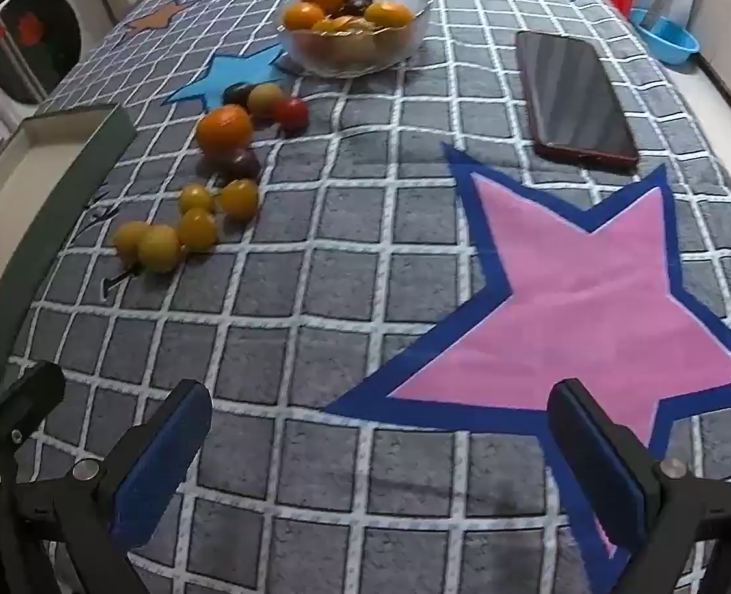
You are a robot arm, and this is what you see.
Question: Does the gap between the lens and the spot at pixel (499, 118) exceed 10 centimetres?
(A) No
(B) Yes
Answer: B

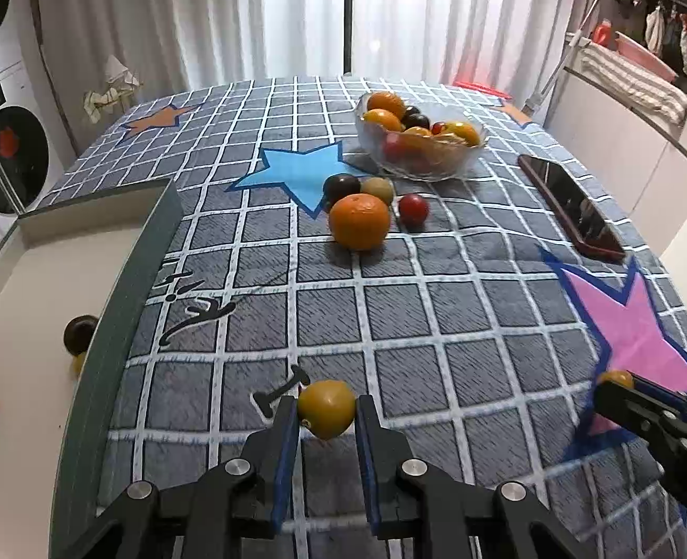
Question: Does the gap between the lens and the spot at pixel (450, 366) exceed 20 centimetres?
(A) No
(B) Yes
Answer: A

